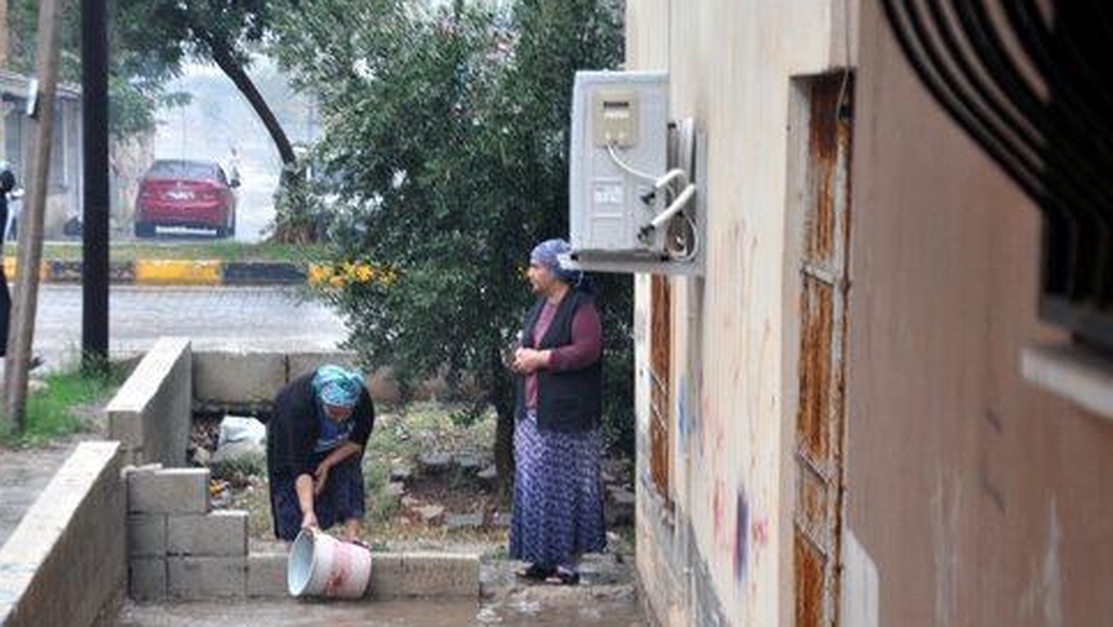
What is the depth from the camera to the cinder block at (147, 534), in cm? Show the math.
Opposite edges: (147, 513), (147, 556)
Real size across the line of sight ≈ 23.1 cm
Size in the image = 556 - 513 = 43 px
Focal length ≈ 2610 px
Depth = focal length * real size / size in the image = 2610 * 23.1 / 43 = 1402.1 cm
